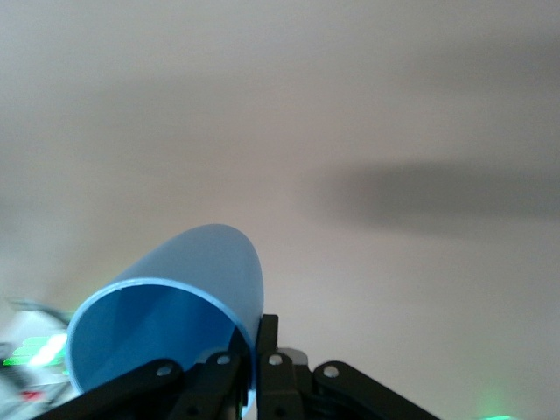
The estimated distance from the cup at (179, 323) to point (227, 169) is 9.0 inches.
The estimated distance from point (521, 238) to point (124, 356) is 13.3 inches.
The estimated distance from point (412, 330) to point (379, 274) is 3.8 inches.
